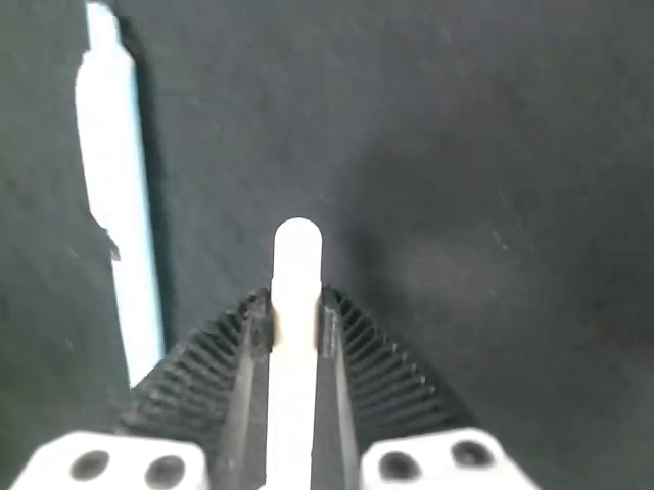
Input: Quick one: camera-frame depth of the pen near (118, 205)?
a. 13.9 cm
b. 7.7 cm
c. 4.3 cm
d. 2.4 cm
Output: a. 13.9 cm
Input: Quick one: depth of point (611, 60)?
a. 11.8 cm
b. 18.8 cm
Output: a. 11.8 cm
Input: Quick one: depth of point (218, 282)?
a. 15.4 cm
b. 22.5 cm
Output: a. 15.4 cm
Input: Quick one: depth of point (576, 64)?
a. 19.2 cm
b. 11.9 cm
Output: b. 11.9 cm
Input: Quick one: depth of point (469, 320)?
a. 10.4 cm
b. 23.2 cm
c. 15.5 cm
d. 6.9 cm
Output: c. 15.5 cm
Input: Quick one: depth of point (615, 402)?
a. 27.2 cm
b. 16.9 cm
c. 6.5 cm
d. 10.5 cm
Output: b. 16.9 cm
